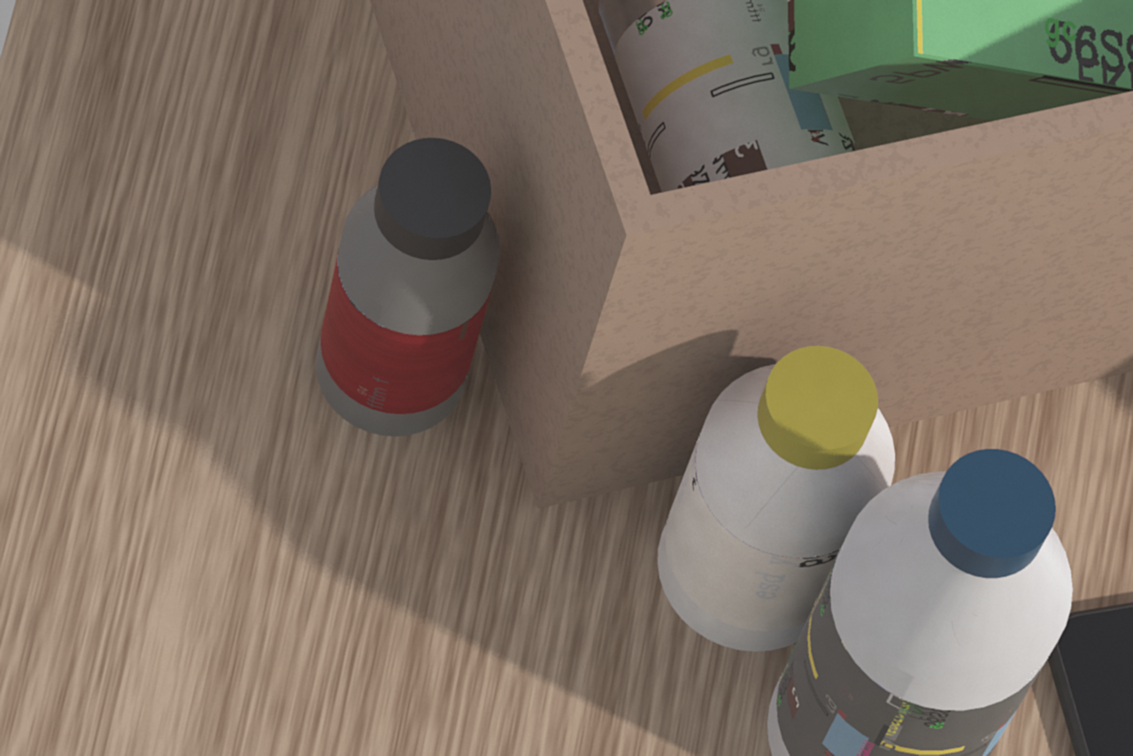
[request] How much is the distance from the surface at <915, 404> to the bottle at <929, 618>? Spell it out.
[reply] sixteen centimetres
[request] For this image, determine the depth of the bottle at <929, 618>. Spell it out.
[reply] one hundred twenty-four centimetres
[request] The surface at <646, 119> — depth? Spell it out.
[reply] one hundred thirty-nine centimetres
[request] Could you tell me how far apart the surface at <649, 54> and the surface at <646, 119> really are? Spell it out.
[reply] two centimetres
[request] does the surface at <135, 755> sit further than 80 centimetres away from the lens
(Y/N)
[reply] Y
[request] how far apart the surface at <861, 410> and the surface at <855, 140>
Spell it out.
[reply] eighteen centimetres
